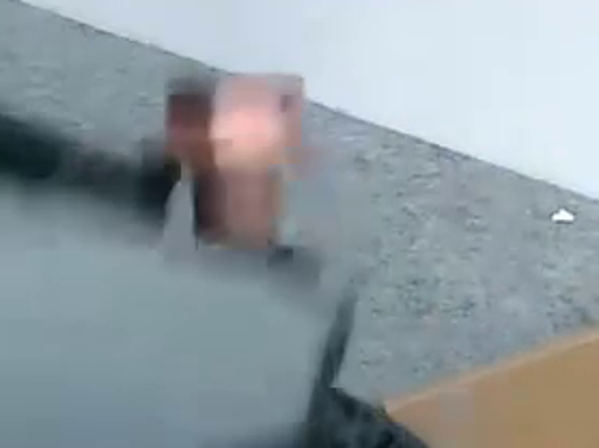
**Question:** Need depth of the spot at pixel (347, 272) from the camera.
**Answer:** approx. 0.406 m

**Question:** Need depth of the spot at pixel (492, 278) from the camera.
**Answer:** approx. 0.414 m

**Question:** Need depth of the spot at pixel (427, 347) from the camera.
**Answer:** approx. 0.367 m

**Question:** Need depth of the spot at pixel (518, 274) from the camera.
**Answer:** approx. 0.420 m

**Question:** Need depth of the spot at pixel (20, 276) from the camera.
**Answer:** approx. 0.069 m

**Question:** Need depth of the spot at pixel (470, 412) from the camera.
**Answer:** approx. 0.274 m

